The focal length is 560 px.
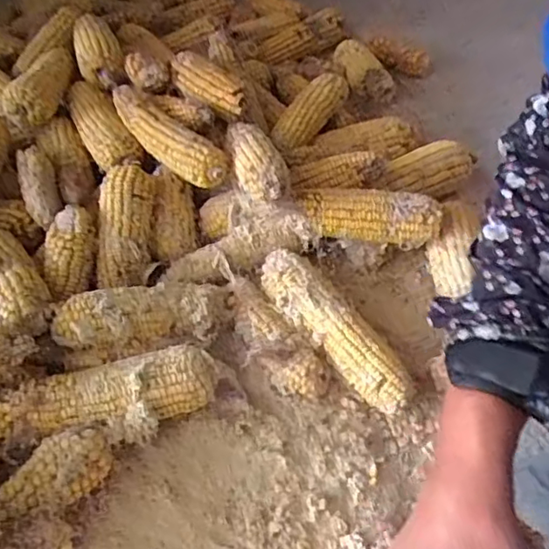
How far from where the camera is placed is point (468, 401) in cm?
30.5

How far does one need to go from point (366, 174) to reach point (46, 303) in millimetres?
369

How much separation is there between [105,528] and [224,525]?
3.88 inches

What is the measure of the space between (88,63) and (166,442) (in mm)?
487

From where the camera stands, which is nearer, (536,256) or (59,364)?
(536,256)

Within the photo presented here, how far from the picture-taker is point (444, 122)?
2.882 feet

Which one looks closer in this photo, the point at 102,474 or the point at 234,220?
the point at 102,474

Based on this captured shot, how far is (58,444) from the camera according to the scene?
46.4cm

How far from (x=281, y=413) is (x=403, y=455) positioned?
0.385 feet

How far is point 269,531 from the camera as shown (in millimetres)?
463

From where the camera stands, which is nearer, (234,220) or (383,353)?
(383,353)

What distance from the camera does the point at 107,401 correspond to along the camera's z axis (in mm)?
491

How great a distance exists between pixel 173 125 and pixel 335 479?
1.386 feet

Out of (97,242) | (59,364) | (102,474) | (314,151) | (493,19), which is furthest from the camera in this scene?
(493,19)

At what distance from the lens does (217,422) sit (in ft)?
1.725

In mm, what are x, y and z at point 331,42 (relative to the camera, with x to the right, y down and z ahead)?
(99, -401, 972)

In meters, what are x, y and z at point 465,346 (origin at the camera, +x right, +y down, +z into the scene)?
(0.108, 0.041, 0.317)

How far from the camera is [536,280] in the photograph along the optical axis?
314 mm

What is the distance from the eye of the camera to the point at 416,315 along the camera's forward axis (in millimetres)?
615

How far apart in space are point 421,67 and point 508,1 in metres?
0.416

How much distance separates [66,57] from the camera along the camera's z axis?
765 mm

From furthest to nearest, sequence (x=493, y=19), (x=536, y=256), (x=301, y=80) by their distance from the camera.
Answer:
(x=493, y=19) > (x=301, y=80) > (x=536, y=256)

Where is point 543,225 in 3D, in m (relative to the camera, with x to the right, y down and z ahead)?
(0.153, -0.028, 0.319)
